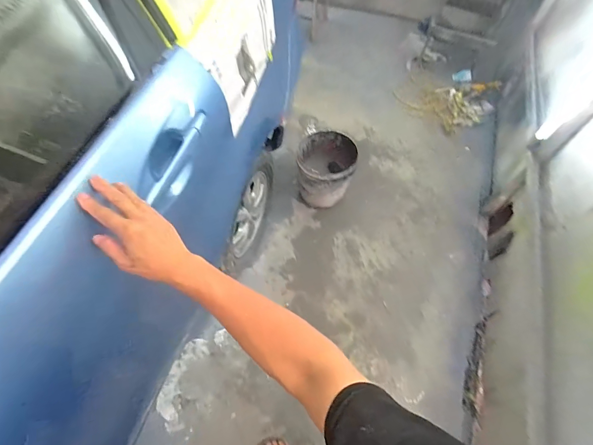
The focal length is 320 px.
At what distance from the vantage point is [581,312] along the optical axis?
1085 mm

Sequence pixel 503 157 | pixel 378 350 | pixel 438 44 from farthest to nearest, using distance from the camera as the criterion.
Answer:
1. pixel 438 44
2. pixel 503 157
3. pixel 378 350

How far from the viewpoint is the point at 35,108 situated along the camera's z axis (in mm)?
530

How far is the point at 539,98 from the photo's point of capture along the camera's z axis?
5.197 ft

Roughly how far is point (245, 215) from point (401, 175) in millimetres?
1031

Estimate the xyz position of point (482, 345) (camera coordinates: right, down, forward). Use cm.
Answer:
(82.2, 54.5, 142.6)

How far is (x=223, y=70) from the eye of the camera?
705 mm

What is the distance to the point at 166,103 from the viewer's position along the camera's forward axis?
0.573 metres

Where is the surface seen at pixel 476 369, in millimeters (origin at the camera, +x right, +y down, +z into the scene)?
(772, 631, 1383)

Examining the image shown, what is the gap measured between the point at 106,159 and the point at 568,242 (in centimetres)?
138.4

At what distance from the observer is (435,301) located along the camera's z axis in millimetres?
1571

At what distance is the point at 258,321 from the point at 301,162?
4.326 ft

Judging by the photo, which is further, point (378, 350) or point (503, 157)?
point (503, 157)

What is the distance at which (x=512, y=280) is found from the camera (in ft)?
4.230

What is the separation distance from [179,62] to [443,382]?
4.907 ft

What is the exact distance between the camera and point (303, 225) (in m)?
1.827

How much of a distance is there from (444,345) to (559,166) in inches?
33.93

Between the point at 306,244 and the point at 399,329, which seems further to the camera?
the point at 306,244

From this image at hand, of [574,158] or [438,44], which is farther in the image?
[438,44]

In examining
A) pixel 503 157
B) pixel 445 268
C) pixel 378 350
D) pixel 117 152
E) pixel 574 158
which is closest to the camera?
pixel 117 152

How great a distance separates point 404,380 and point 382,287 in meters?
0.418

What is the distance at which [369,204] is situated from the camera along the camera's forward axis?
1.836 meters

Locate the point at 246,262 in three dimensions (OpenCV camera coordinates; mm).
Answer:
(-256, 208, 1662)
